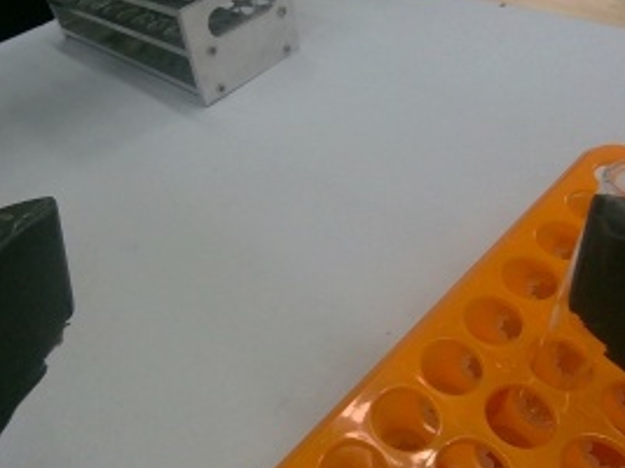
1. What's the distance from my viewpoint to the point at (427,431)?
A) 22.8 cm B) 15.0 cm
B
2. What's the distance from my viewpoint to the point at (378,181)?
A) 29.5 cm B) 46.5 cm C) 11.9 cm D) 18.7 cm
A
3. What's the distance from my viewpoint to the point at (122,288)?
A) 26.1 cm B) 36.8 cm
A
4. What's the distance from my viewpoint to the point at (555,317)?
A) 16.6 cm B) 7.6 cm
A
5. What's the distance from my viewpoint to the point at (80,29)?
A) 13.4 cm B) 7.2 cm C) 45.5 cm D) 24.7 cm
C
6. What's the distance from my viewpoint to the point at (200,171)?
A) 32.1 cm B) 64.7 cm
A
